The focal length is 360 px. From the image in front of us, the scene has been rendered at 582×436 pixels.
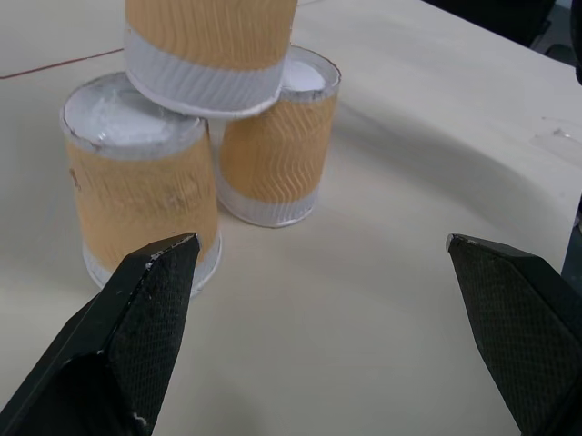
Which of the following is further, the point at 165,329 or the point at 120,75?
the point at 120,75

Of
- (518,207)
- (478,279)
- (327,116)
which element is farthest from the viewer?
(518,207)

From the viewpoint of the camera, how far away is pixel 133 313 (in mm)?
63

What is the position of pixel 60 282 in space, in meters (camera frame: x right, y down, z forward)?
(-0.106, 0.030, 0.164)

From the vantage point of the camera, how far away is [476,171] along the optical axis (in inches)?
11.78

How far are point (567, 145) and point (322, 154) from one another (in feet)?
1.032

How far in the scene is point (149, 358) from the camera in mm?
67

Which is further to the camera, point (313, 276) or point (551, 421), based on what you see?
point (313, 276)

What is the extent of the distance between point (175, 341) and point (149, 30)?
0.335ft

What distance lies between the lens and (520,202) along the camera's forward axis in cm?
28.4

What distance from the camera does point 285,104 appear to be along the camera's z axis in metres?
0.170

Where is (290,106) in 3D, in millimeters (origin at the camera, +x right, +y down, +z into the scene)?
(0, -54, 172)

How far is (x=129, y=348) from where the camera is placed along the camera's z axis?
6.1cm

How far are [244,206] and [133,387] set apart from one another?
5.87 inches

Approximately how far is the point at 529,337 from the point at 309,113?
13.9 centimetres

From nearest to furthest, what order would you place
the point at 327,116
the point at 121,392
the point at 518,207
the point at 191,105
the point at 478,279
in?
the point at 121,392 < the point at 478,279 < the point at 191,105 < the point at 327,116 < the point at 518,207

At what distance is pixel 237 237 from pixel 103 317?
0.144 meters

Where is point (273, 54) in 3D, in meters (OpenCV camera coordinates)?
(-0.007, -0.064, 0.138)

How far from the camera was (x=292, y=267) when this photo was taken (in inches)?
7.81

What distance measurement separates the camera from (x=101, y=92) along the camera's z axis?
0.443ft

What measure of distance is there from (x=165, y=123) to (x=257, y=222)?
0.092 meters

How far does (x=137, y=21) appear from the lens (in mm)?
120

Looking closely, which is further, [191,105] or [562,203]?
[562,203]
